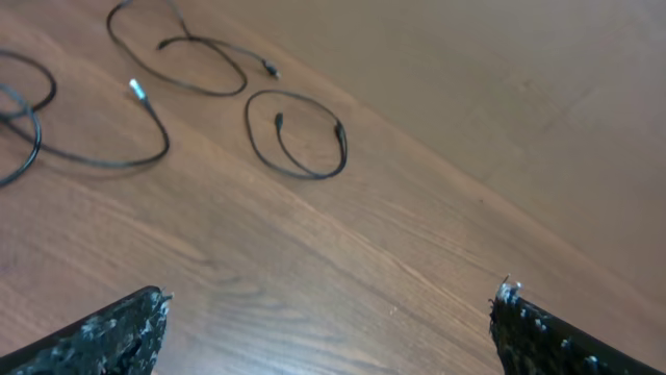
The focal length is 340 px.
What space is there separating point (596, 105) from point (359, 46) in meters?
0.490

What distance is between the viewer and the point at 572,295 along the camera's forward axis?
0.702 meters

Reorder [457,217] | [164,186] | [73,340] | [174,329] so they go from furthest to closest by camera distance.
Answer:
1. [457,217]
2. [164,186]
3. [174,329]
4. [73,340]

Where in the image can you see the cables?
(165, 141)

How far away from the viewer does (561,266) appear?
753 mm

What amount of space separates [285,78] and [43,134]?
0.430 m

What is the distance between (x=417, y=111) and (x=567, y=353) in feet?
2.461

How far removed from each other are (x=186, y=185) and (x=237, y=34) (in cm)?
44.1

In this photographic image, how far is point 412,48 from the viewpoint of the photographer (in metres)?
0.701

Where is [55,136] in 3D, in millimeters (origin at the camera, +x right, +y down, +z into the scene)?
(-327, -60, 393)

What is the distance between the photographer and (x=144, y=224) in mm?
379

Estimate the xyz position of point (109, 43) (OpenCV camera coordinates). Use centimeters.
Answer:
(-35.7, -23.1, 53.3)

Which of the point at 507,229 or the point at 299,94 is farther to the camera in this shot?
the point at 507,229

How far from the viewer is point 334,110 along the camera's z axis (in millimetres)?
715

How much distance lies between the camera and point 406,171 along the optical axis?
0.697m

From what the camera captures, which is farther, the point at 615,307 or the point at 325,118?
the point at 615,307

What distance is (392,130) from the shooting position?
0.779 m

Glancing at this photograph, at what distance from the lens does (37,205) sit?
0.340 meters
